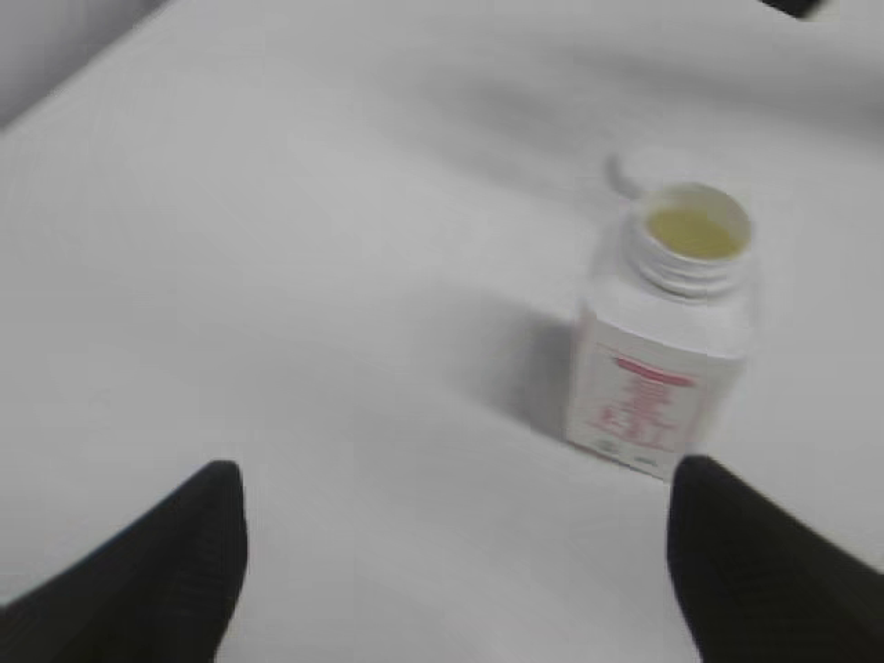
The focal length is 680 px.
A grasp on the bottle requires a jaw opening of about 2.2 in.
